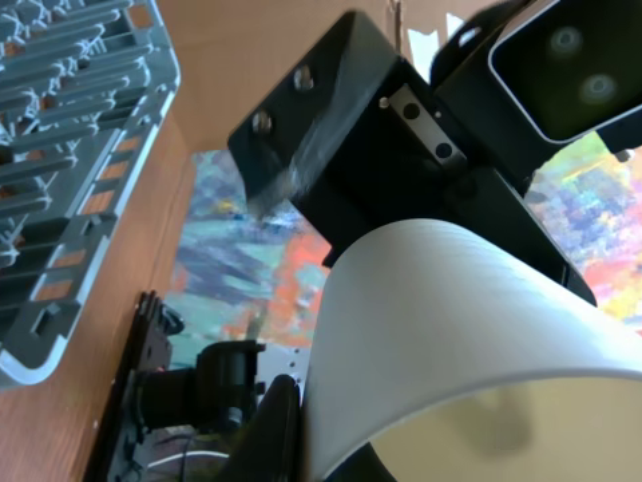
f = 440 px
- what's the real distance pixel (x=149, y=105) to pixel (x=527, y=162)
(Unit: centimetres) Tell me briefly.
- Measured in 3D, the distance from pixel (x=149, y=105) to pixel (x=527, y=162) is 46.8 centimetres.
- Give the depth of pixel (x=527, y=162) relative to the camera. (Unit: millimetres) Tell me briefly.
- The distance between the lens and pixel (x=527, y=162) is 164 millimetres.
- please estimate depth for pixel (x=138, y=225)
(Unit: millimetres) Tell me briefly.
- The camera is separated from pixel (x=138, y=225) by 605 millimetres.
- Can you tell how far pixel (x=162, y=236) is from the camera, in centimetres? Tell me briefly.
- The z-distance from the camera to pixel (x=162, y=236) is 67.5 centimetres.
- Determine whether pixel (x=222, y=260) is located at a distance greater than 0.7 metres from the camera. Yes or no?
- yes
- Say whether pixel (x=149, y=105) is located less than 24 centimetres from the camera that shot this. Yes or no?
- no
